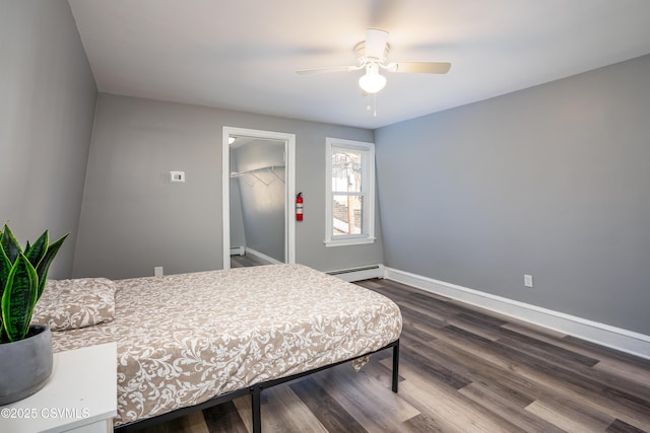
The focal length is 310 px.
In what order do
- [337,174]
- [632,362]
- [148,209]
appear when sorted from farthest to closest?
1. [337,174]
2. [148,209]
3. [632,362]

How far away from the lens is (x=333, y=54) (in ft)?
8.02

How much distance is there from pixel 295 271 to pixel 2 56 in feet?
7.39

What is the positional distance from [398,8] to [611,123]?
7.32 feet

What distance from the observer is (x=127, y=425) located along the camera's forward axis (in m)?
1.27

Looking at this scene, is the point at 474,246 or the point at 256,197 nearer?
the point at 474,246

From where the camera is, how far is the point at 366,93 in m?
2.45

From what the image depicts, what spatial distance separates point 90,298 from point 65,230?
1407 millimetres

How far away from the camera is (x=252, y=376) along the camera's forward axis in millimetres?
1534

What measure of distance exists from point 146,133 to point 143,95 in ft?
1.29

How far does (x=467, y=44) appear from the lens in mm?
2277

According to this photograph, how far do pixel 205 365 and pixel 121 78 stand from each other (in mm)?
2802

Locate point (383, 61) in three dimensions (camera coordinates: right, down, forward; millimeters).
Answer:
(412, -1095, 2178)

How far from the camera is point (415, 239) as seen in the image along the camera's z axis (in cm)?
450

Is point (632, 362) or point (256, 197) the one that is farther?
point (256, 197)

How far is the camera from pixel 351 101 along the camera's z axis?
11.8ft

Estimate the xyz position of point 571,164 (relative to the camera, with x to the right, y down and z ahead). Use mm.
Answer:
(2324, -489, 2916)

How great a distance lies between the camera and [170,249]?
3586mm

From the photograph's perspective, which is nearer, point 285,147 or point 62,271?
point 62,271

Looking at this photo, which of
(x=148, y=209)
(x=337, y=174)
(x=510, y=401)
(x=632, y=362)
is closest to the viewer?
(x=510, y=401)

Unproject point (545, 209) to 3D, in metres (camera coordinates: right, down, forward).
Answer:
(2.22, -0.07, 3.11)

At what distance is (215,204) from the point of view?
3.83 metres

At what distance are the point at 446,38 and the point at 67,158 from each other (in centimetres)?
295
